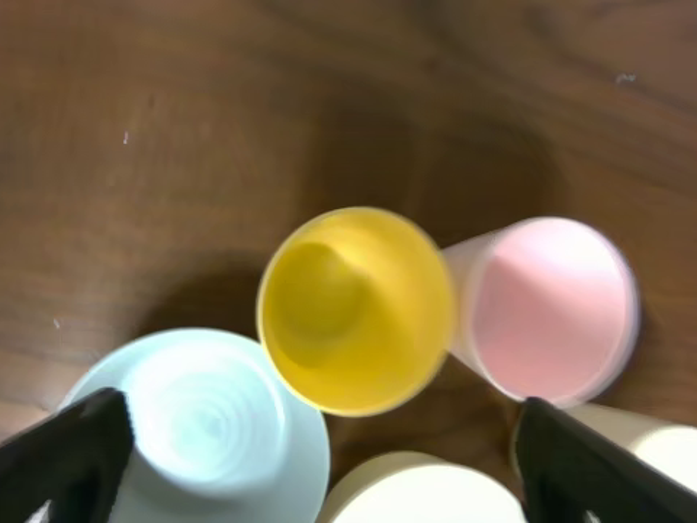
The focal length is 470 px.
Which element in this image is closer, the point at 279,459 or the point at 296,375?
the point at 296,375

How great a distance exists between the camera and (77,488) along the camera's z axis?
0.074 m

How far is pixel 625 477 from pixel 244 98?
9.37 inches

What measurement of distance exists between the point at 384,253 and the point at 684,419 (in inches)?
9.92

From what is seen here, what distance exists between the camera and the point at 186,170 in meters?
0.243

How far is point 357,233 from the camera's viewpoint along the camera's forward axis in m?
0.206

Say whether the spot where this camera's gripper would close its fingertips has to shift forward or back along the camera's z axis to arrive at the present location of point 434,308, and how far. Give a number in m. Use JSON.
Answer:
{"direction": "forward", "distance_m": 0.096}

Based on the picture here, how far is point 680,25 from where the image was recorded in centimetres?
31.9

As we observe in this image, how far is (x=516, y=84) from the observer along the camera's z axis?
0.951 ft

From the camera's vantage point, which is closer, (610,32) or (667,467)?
(667,467)

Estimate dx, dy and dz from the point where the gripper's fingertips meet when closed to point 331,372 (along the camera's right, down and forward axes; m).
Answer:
(-0.001, 0.016, 0.122)

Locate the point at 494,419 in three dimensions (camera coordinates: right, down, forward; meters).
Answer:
(0.086, 0.094, 0.286)

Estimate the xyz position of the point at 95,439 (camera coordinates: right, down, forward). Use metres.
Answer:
(-0.043, 0.030, 0.076)

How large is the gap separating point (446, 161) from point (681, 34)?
0.618 ft

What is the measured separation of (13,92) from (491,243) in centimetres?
23.9

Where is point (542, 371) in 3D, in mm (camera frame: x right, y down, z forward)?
(84, 48, 211)

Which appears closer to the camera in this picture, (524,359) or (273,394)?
(524,359)

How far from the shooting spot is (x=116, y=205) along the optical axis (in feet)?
0.770

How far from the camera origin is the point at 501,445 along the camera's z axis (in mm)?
288

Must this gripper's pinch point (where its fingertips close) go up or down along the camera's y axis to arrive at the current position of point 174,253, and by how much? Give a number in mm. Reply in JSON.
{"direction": "up", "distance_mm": 39}

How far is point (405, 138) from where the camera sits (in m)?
0.272

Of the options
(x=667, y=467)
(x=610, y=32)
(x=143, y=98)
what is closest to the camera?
(x=667, y=467)

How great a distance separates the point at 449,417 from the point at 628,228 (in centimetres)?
16.5

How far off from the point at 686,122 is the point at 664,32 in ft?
0.196

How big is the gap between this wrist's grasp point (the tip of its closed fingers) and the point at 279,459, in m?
0.171

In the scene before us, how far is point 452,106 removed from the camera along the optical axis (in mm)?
280

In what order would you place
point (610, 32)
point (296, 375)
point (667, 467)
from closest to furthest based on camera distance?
point (296, 375), point (667, 467), point (610, 32)
